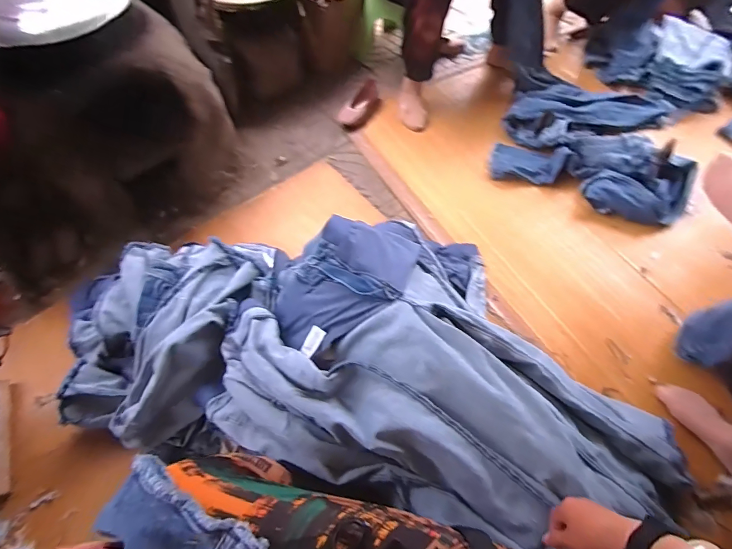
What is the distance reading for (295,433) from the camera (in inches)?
25.65

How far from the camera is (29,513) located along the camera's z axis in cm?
81.2

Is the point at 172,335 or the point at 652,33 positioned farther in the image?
the point at 652,33

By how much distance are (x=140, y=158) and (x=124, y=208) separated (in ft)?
0.54

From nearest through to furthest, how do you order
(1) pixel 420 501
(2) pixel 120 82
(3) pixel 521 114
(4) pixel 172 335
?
1. (1) pixel 420 501
2. (4) pixel 172 335
3. (2) pixel 120 82
4. (3) pixel 521 114

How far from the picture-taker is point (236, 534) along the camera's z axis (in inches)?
14.73

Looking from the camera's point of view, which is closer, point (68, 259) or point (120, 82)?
point (120, 82)

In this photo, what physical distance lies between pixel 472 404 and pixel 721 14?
2224mm

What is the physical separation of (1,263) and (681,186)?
1951 mm

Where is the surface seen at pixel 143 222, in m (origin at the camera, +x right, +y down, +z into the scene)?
(-0.678, -0.154, 1.205)

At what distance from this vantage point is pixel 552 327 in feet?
3.46

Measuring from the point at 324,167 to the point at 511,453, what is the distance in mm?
1060

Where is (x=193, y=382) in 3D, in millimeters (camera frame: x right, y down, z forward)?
(-337, 213, 756)

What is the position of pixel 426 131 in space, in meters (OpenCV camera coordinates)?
(0.212, -0.498, 1.455)

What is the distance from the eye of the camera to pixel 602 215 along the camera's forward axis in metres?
1.33

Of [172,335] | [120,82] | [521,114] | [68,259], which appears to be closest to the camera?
[172,335]

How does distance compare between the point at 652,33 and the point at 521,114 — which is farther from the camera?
the point at 652,33

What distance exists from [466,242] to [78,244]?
110.7 centimetres

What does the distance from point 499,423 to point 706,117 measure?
1.58 meters

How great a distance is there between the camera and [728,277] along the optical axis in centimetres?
120.5

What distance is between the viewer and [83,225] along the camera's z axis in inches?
42.90

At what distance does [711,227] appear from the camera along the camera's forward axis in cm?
123.1

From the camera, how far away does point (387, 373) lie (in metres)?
0.64
